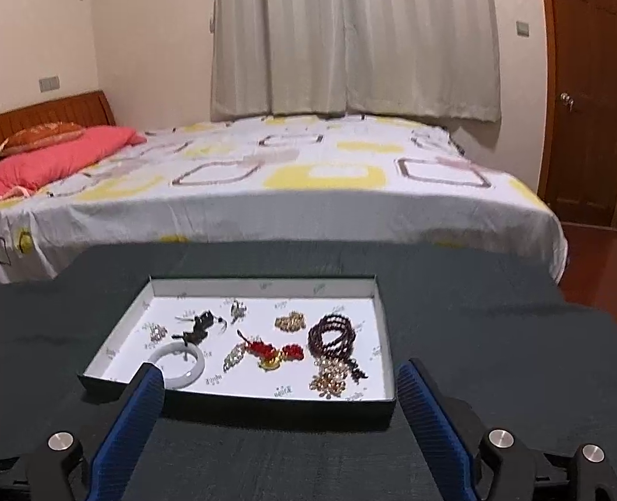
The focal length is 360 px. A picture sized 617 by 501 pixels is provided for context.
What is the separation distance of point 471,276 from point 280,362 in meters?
0.352

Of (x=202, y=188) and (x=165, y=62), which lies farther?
(x=165, y=62)

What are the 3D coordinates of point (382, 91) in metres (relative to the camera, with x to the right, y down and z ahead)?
(0.418, -0.882, 1.808)

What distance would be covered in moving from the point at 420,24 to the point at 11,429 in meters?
2.191

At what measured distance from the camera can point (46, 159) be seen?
1152 mm

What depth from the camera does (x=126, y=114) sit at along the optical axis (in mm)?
2115

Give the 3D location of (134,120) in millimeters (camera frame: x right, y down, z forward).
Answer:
(-1169, -914, 2131)

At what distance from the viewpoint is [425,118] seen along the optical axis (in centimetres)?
188.6

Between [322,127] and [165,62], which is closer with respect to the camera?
[322,127]

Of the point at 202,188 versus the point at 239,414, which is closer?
the point at 239,414

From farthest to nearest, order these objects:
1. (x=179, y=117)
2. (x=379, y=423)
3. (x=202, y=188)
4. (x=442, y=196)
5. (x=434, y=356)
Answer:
(x=179, y=117), (x=202, y=188), (x=442, y=196), (x=434, y=356), (x=379, y=423)

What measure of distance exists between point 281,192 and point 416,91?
4.824ft

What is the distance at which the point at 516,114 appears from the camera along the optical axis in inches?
70.89

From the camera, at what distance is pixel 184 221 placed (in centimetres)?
74.4

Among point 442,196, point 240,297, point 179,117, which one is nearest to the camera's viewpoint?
point 240,297

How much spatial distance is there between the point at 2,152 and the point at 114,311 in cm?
146.2

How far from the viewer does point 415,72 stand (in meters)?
1.726

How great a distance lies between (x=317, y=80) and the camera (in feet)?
6.023

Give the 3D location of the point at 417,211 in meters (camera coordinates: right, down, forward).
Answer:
(0.209, -0.076, 0.662)

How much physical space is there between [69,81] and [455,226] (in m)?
2.356

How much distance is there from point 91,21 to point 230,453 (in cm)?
277.1

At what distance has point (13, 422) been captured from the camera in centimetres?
27.1

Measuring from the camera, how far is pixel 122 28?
1.828m
